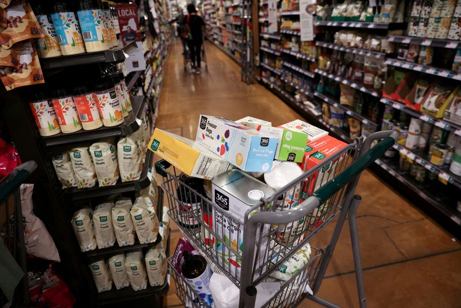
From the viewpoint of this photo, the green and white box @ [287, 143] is 1.0m away.
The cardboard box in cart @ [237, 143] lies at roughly 0.9m from the camera.
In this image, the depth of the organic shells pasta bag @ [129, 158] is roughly 1.3m.
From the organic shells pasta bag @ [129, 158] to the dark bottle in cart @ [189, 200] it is 0.4m.
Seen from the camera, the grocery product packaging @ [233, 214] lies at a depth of 0.9m.
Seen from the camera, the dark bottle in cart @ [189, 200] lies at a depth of 1.1m.
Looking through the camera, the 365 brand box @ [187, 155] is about 0.9m away.
